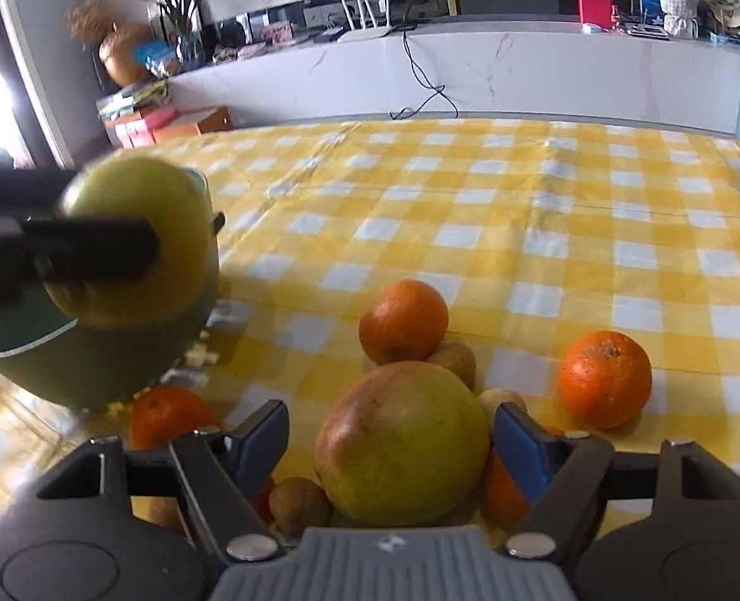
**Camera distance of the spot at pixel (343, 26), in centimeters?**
Close to 175.7 cm.

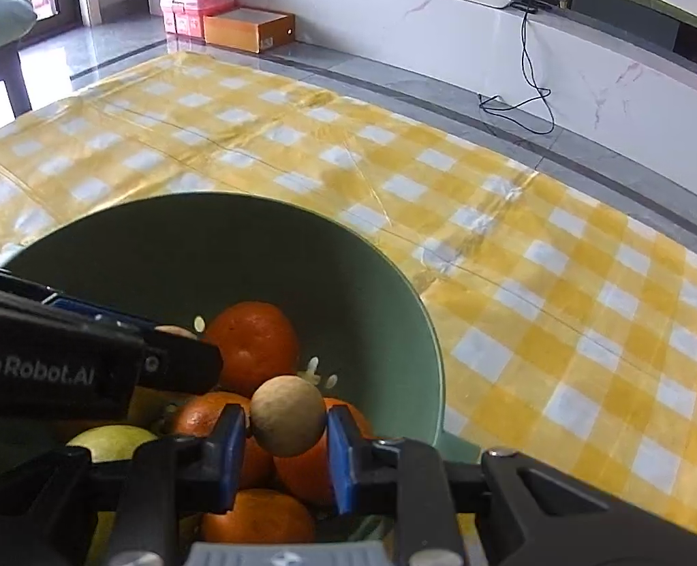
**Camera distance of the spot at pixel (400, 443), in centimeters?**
Close to 10.0 cm.

